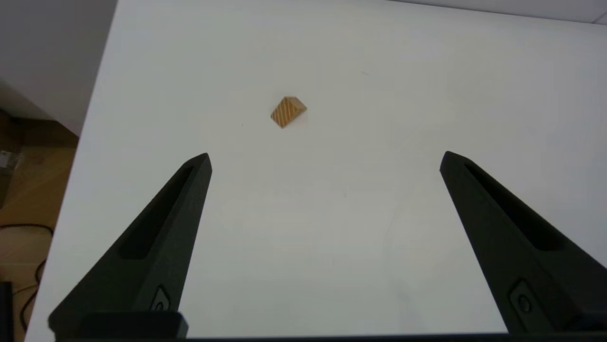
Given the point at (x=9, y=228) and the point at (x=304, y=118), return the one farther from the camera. point at (x=9, y=228)
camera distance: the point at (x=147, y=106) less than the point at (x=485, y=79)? yes
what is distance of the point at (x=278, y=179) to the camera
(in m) 0.387
